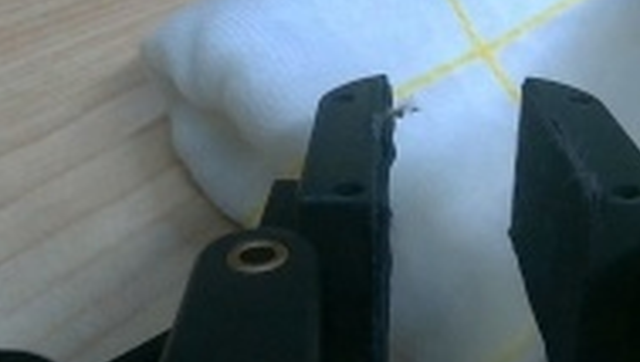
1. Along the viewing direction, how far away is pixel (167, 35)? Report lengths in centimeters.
12.6 centimeters.
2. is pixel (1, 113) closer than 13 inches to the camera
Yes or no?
Yes.
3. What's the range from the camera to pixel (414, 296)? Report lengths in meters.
0.100 meters.
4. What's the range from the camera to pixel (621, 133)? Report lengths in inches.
3.3 inches.
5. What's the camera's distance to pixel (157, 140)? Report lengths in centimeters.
14.3 centimeters.
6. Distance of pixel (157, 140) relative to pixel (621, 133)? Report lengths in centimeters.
8.8 centimeters.
